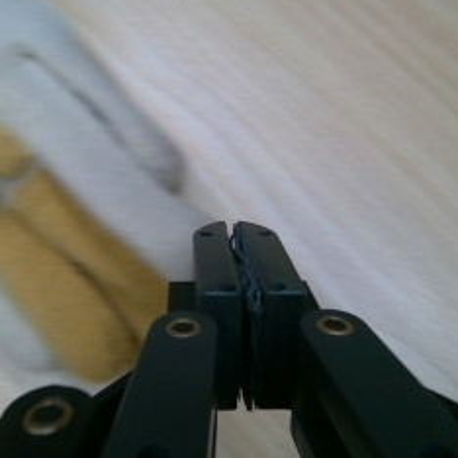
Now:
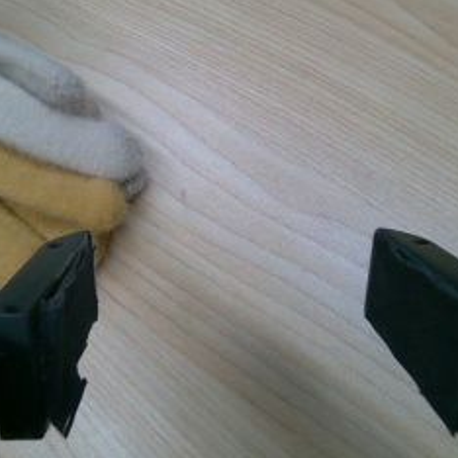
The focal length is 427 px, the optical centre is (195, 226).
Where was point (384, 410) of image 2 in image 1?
out of view
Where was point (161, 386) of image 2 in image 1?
out of view
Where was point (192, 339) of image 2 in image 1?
[243, 442]
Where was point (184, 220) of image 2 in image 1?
hidden
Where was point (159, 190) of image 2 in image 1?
hidden
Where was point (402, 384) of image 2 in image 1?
out of view
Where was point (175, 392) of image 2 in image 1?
out of view
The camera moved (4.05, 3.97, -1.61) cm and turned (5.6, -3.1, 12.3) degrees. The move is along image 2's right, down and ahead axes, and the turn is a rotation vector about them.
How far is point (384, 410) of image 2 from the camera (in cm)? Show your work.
In image 1: out of view, so can't triangulate
Estimated depth ≈ 13.6 cm
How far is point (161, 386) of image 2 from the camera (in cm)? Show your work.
In image 1: out of view, so can't triangulate
Estimated depth ≈ 14.3 cm
